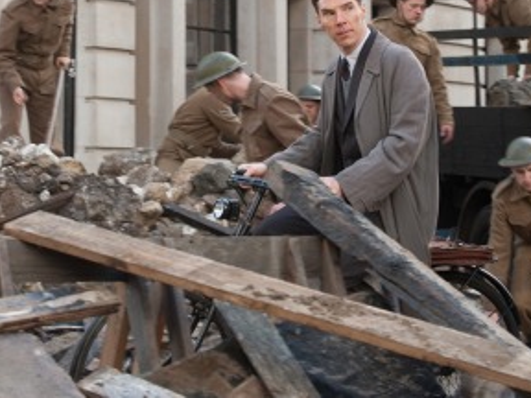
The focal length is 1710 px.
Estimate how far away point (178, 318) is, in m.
5.707
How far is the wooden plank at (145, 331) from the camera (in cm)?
559.0
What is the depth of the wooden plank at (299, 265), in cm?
600.4
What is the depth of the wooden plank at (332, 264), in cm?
605.1
